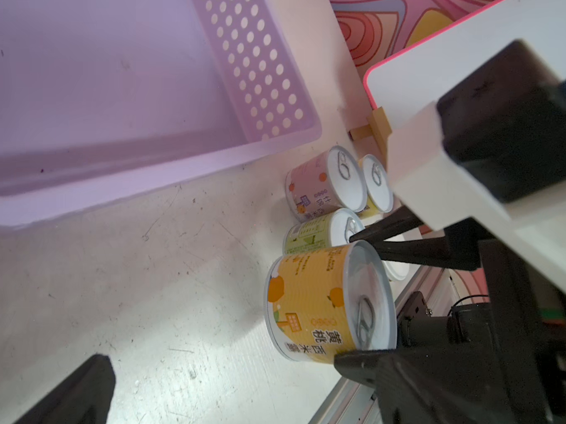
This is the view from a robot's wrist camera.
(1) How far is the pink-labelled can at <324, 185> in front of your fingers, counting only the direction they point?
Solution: About 0.21 m.
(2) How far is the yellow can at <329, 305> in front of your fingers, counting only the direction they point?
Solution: About 0.07 m.
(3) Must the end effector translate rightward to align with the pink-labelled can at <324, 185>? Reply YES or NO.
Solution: YES.
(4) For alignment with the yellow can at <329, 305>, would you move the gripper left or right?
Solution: Right.
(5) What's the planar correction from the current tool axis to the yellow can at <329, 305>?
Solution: Right by 0.05 m and down by 0.04 m.
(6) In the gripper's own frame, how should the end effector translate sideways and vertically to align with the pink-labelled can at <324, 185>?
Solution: Right by 0.08 m and down by 0.02 m.
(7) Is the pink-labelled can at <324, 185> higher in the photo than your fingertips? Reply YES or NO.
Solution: YES.
